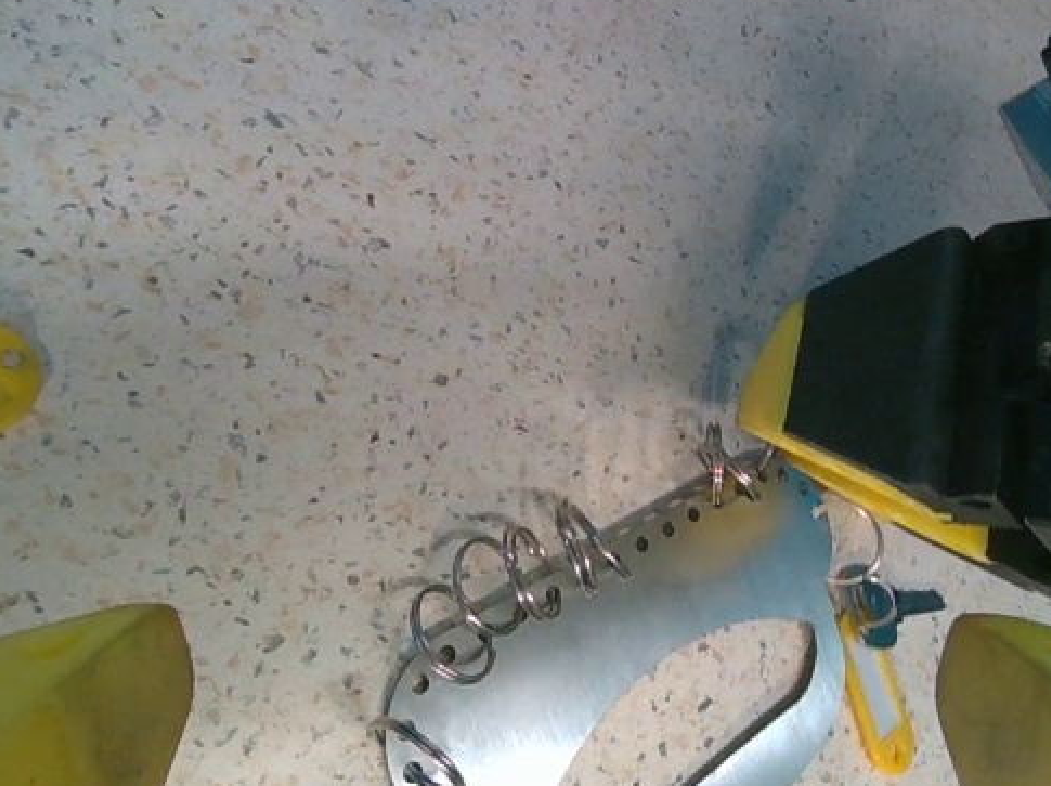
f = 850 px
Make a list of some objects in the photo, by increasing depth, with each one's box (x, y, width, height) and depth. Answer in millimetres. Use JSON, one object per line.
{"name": "metal key ring", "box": [503, 526, 58, 95], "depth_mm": 206}
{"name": "yellow plastic key tag", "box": [839, 611, 75, 164], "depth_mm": 253}
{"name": "small key", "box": [856, 582, 91, 65], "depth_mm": 266}

